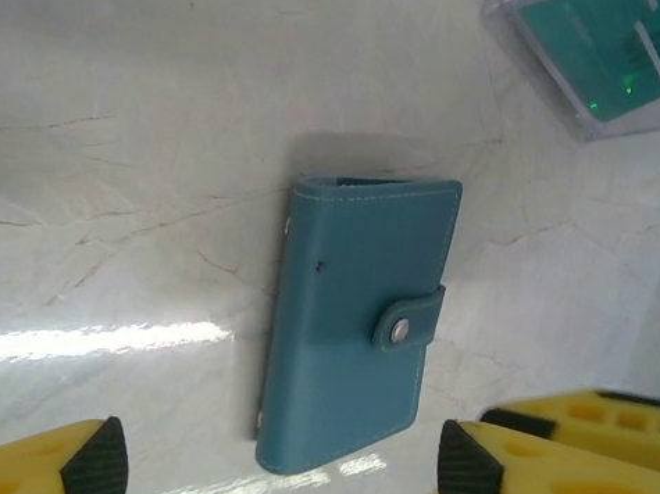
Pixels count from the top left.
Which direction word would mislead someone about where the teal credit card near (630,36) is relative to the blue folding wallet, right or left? Left
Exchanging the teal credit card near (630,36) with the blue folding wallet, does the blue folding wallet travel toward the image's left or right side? Right
